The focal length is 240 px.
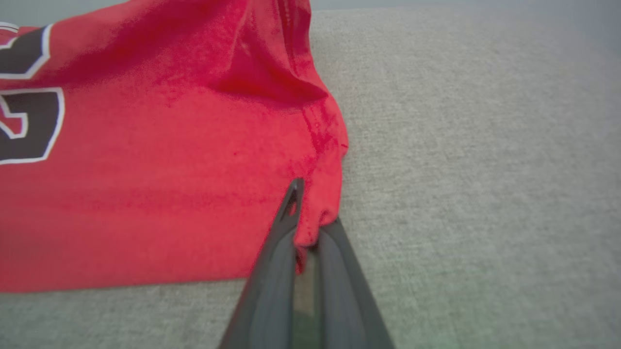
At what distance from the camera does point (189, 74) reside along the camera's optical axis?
5.02 inches

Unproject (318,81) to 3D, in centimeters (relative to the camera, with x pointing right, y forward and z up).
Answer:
(0.5, 12.9, 4.9)

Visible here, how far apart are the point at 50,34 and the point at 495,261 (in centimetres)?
21.5

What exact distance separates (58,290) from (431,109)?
175 mm

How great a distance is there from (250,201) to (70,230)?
0.07 metres

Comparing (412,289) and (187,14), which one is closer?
(412,289)

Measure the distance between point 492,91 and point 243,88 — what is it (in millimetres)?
143

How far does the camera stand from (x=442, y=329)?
0.228 ft

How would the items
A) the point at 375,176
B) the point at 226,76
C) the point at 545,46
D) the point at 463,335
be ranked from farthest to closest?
the point at 545,46
the point at 226,76
the point at 375,176
the point at 463,335

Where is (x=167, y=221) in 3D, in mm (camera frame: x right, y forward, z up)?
(-53, 87, -19)

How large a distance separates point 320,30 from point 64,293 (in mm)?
213

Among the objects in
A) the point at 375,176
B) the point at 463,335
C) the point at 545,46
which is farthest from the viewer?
the point at 545,46

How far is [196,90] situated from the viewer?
0.13m

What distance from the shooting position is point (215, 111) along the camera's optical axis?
120 mm

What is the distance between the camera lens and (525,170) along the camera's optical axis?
0.10 m

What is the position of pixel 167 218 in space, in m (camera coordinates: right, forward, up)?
(-0.053, 0.087, -0.018)

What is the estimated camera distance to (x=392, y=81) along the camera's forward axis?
14.2cm

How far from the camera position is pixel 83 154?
0.10 metres

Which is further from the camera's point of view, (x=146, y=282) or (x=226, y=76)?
(x=226, y=76)

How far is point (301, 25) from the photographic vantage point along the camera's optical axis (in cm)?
12.0

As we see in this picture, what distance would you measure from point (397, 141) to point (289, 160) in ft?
0.17

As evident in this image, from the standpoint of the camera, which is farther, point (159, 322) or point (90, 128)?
point (90, 128)

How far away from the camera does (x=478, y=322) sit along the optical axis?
7.0 centimetres
